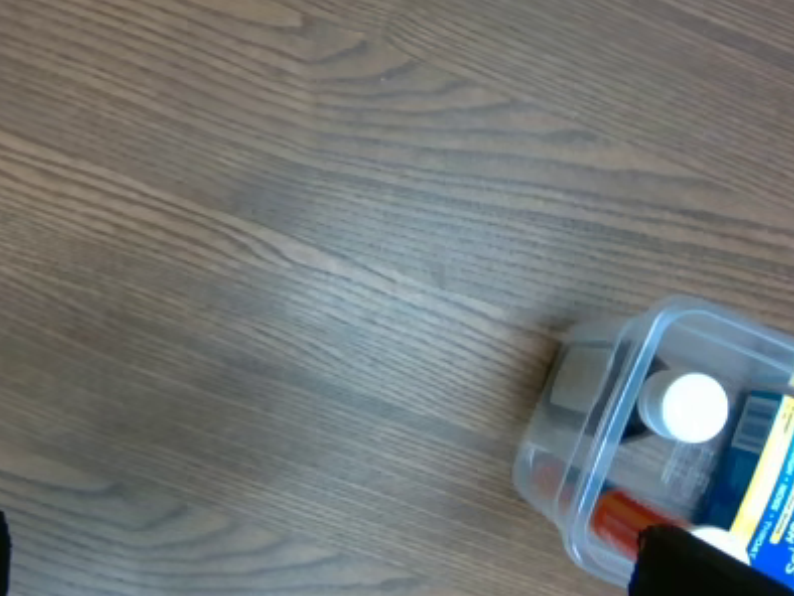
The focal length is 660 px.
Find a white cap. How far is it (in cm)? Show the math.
Pixel: (682, 395)
Edge pixels: (680, 439), (686, 373)
Apparent size = √((686 - 680)² + (439 - 373)²) = 66 px
True size ≈ 2.8 cm
Depth = focal length · true size / apparent size = 660 · 2.8 / 66 = 28.0 cm
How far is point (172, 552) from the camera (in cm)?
36.3
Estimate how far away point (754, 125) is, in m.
0.40
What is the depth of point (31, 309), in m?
0.35
